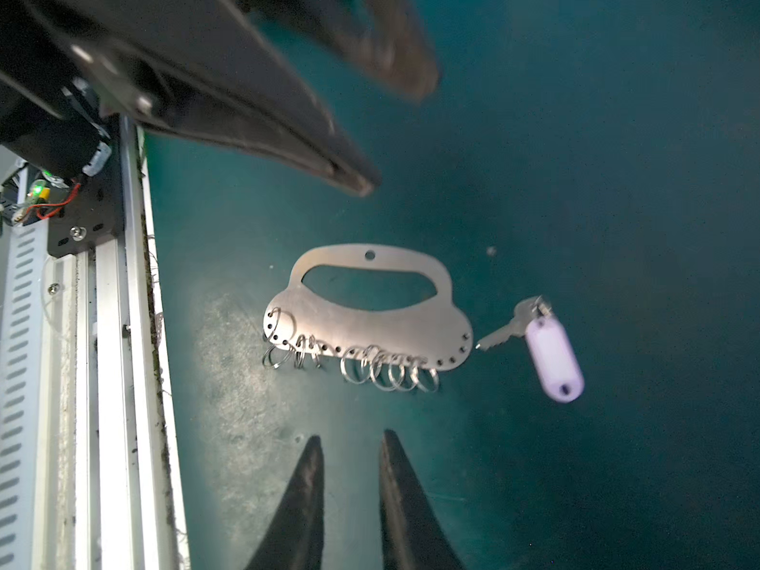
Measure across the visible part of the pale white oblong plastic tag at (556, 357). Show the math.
Physical size ≈ 2.4 cm
Edges: (536, 366), (572, 352)
Size in pixels = sqrt((572 - 536)^2 + (366 - 352)^2) = 39 px
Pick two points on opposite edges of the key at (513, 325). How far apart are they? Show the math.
Physical size ≈ 5.4 cm
Edges: (483, 350), (544, 300)
Size in pixels = sqrt((544 - 483)^2 + (350 - 300)^2) = 79 px
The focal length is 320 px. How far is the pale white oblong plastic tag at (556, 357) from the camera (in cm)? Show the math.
Depth = focal length * physical size / size in pixels = 320 * 2.4 / 39 = 19.7 cm
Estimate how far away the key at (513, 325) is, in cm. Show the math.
Depth = focal length * physical size / size in pixels = 320 * 5.4 / 79 = 21.9 cm
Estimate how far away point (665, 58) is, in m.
0.28
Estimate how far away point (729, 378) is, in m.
0.19
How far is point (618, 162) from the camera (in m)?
0.25
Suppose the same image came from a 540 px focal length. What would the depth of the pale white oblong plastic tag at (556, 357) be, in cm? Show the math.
Depth = focal length * physical size / size in pixels = 540 * 2.4 / 39 = 33.2 cm
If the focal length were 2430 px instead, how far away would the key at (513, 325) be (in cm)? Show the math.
Depth = focal length * physical size / size in pixels = 2430 * 5.4 / 79 = 166.1 cm
